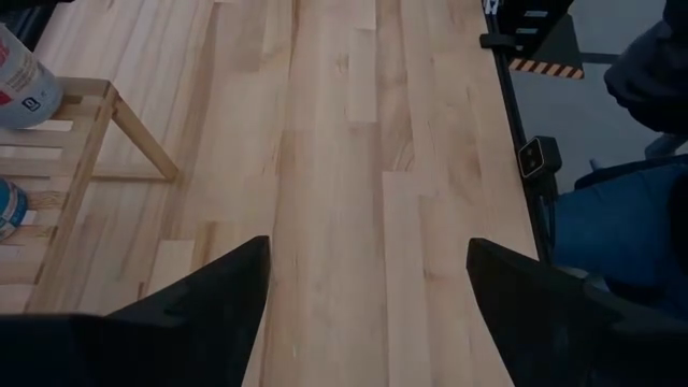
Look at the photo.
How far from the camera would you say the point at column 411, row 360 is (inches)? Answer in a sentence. Looking through the camera, the point at column 411, row 360 is about 15.2 inches away.
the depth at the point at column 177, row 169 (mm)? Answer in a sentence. In this image, the depth of the point at column 177, row 169 is roughly 459 millimeters.
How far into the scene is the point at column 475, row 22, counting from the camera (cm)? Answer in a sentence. The range from the camera to the point at column 475, row 22 is 61.3 centimeters.
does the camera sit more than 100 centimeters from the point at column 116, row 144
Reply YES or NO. NO
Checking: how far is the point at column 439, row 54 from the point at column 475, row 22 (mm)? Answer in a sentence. The point at column 439, row 54 and the point at column 475, row 22 sit about 113 millimeters from each other.
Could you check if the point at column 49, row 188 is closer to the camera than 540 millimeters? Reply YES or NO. YES
